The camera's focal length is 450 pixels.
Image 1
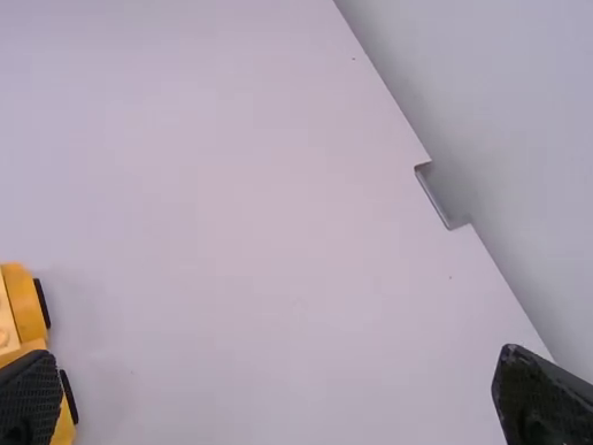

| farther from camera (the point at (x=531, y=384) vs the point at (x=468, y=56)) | the point at (x=468, y=56) |
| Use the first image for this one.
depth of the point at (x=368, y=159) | 390mm |
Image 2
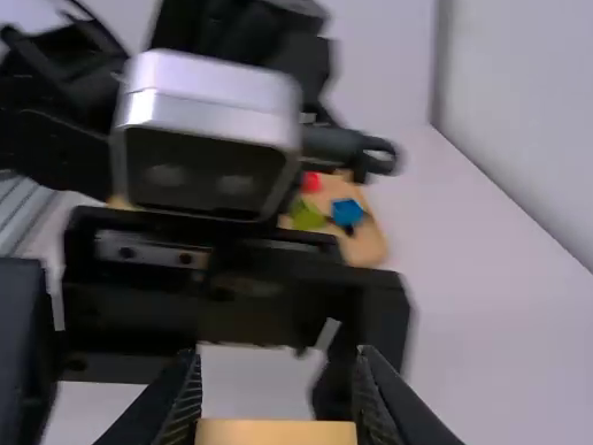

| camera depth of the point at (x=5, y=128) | 193mm |
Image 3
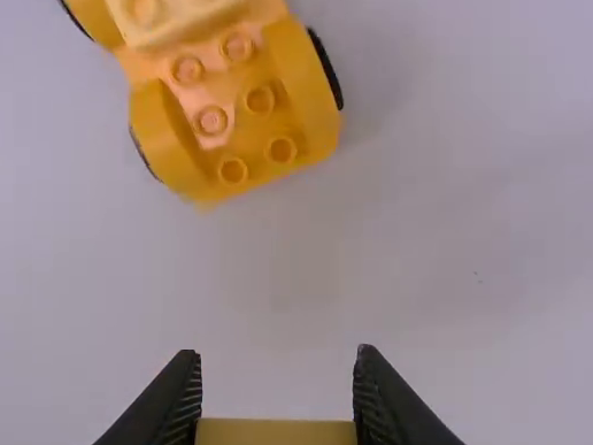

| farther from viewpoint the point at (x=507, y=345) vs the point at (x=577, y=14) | the point at (x=507, y=345) |
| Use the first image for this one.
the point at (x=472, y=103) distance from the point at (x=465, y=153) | 46mm |
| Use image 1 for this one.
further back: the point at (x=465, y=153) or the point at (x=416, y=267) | the point at (x=465, y=153) |
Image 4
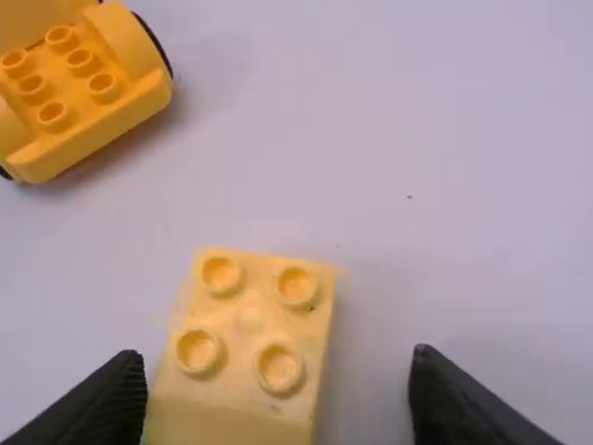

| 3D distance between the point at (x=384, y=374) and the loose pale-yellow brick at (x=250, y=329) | 36mm |
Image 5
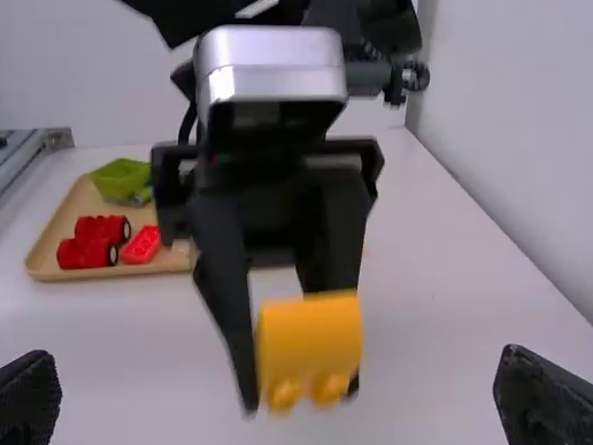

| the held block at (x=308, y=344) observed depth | 142mm |
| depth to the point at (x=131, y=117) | 801mm |
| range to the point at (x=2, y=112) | 766mm |
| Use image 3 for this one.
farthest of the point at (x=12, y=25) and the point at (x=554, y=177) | the point at (x=554, y=177) |
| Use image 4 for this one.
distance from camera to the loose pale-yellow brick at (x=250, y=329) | 90mm |
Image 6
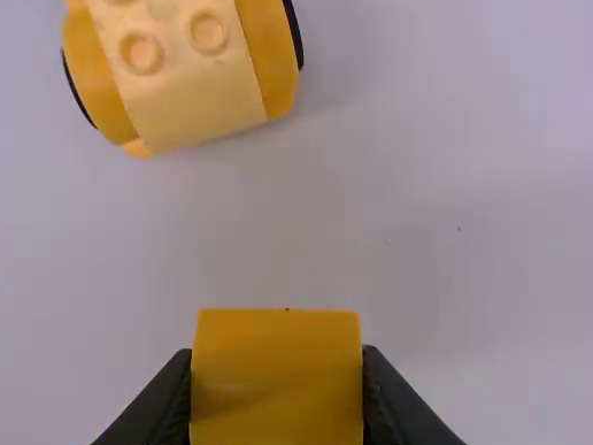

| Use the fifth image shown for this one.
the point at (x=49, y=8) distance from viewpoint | 692mm |
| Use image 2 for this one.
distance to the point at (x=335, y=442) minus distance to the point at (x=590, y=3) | -386mm |
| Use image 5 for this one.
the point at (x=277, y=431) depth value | 343mm |
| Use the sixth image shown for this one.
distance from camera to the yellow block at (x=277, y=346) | 87mm |
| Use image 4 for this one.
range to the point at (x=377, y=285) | 117mm |
